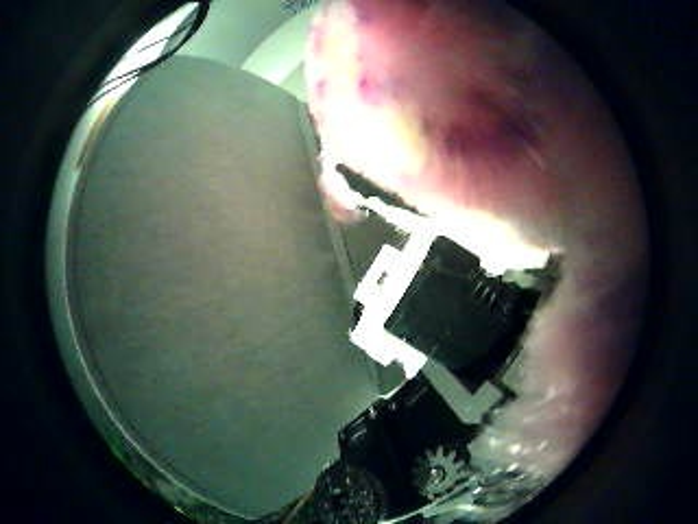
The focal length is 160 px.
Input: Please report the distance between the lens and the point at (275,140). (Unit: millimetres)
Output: About 88 mm
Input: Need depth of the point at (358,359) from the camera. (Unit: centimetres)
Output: About 10.8 cm
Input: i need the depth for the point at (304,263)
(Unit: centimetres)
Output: About 8.9 cm
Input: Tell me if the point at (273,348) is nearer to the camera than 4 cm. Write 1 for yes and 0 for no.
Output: 0
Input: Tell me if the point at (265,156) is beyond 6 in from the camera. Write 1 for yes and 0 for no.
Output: 0
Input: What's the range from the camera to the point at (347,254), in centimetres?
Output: About 12.3 cm
